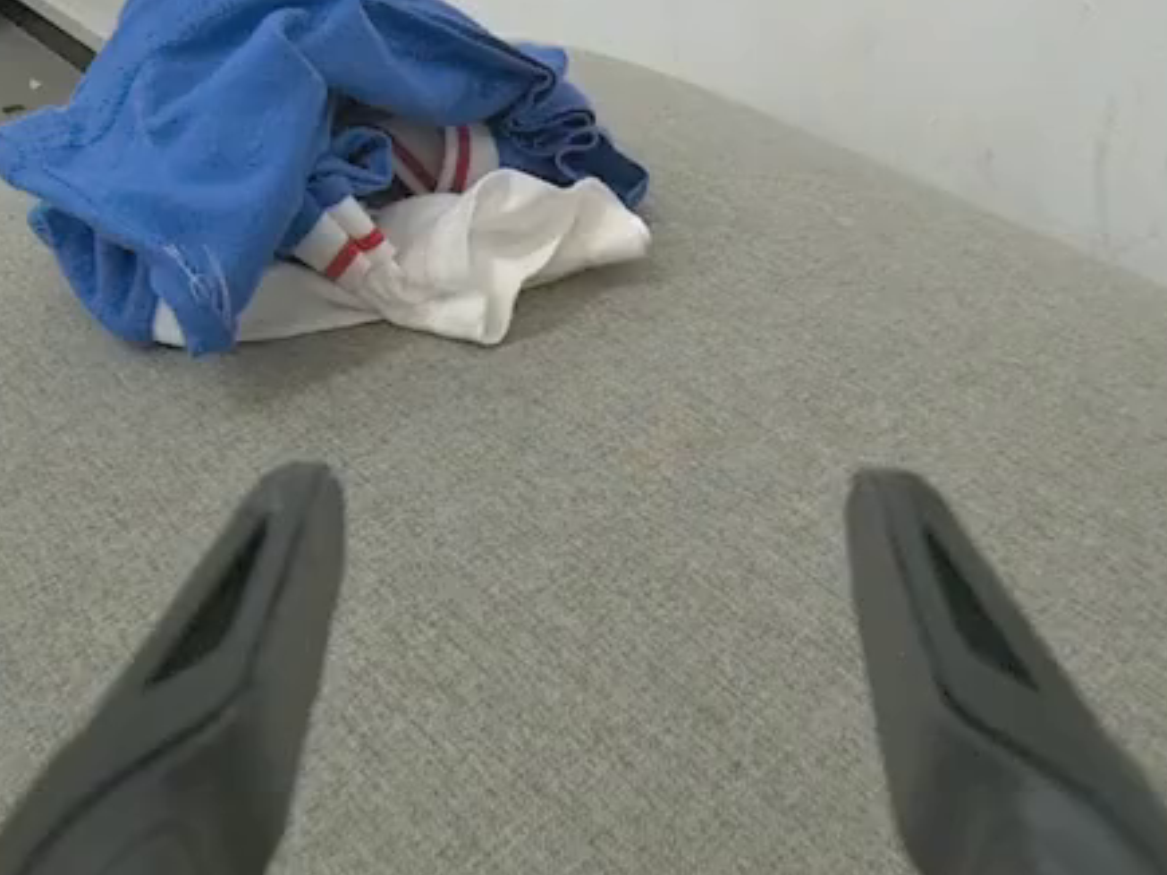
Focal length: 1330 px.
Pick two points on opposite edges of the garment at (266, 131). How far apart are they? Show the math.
True span ≈ 15.1 cm
Endpoints: (33, 211), (515, 46)
Span in pixels = sqrt((515 - 33)^2 + (211 - 46)^2) = 509 px
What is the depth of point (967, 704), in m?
0.083
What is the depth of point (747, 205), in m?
0.465
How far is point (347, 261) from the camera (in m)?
0.367
